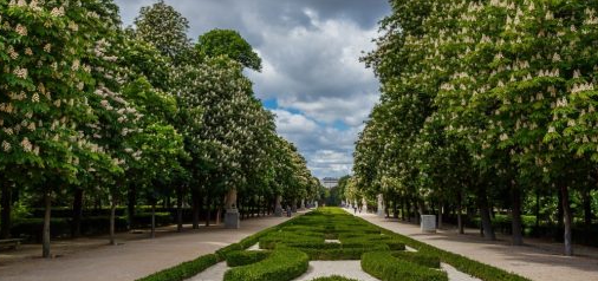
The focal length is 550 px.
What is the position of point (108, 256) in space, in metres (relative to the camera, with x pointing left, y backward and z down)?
(7.08, -21.07, 4.34)

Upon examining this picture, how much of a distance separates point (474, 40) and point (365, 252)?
28.1ft

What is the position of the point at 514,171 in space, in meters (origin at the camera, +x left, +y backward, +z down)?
(-9.44, -23.38, 1.37)

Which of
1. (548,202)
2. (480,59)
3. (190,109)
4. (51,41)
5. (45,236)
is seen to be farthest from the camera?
(548,202)

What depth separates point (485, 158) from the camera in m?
19.8

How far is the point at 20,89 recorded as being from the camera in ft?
40.4

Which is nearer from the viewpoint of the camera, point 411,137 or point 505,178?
point 505,178

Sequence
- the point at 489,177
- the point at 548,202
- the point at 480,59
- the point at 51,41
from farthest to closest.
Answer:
the point at 548,202
the point at 489,177
the point at 480,59
the point at 51,41

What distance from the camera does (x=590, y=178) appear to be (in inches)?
916

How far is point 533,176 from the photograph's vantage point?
2147 cm

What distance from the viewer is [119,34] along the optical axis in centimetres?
2939

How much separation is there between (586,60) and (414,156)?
1289cm

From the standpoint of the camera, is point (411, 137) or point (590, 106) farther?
point (411, 137)

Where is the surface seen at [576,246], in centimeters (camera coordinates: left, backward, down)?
(-1472, -2820, 563)

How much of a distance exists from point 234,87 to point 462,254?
79.8ft

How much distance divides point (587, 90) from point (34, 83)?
13.6m

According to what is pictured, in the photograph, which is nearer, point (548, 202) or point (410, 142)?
point (410, 142)

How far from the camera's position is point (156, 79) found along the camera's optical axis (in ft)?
109

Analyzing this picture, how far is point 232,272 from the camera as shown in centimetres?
1375

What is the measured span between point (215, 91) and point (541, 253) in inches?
972

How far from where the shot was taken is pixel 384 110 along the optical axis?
1210 inches

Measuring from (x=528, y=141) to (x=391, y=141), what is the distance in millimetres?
16077

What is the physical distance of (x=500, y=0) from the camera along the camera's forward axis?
19.7m
